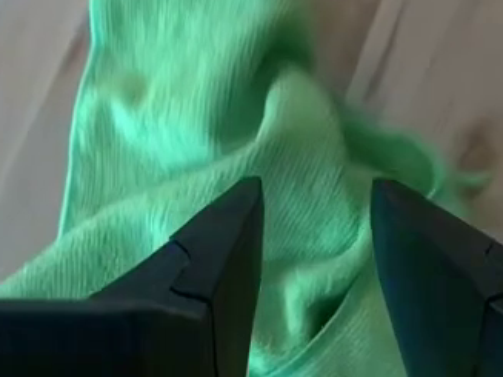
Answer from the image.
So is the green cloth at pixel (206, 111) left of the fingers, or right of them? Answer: Left, judging by the image.
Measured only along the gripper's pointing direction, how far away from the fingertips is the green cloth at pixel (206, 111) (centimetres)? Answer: 8.5 cm forward.
